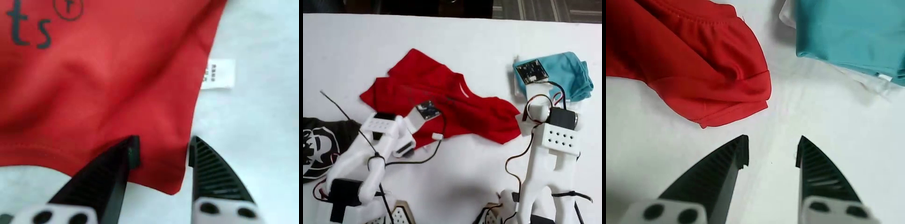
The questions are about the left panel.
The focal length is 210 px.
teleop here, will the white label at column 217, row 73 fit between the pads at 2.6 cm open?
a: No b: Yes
b
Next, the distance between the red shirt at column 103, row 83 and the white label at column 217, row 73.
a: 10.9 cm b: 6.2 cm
b
